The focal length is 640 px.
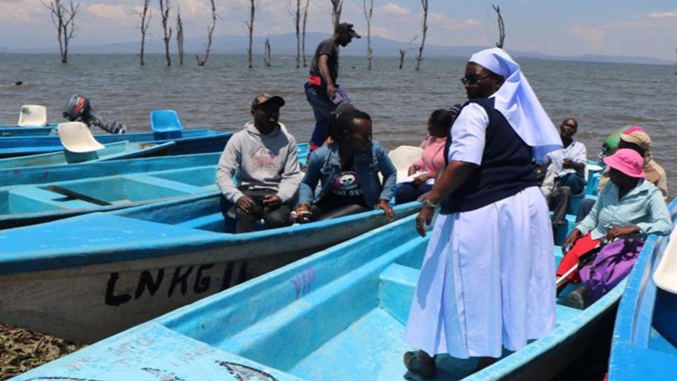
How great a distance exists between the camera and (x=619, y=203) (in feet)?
13.0

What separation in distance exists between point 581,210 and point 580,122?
48.9ft

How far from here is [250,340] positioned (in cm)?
291

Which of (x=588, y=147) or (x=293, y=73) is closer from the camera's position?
(x=588, y=147)

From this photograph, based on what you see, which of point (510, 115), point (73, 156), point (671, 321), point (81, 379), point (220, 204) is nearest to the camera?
point (81, 379)

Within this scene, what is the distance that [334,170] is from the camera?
14.6 feet

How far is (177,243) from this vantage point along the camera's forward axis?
3545 mm

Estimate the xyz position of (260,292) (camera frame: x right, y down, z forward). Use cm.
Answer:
(-37, 49, 307)

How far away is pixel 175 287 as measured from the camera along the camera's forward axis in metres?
3.79

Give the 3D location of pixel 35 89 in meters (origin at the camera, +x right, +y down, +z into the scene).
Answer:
(-12.56, -4.18, 26.80)

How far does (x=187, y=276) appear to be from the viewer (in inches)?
149

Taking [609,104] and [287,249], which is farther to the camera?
[609,104]

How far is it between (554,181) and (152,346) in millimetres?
4141

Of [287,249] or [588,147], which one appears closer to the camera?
[287,249]

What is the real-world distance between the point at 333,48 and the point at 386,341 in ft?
10.5

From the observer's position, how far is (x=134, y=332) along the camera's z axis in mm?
2393

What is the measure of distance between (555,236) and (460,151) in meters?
3.16

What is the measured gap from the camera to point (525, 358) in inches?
97.0

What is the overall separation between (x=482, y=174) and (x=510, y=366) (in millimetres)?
781

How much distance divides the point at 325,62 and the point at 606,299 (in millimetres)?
3557

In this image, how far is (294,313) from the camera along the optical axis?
10.7ft

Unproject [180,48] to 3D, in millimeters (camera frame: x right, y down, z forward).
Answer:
(-11846, -10639, 48206)

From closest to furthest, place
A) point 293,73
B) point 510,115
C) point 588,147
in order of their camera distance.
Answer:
point 510,115 → point 588,147 → point 293,73
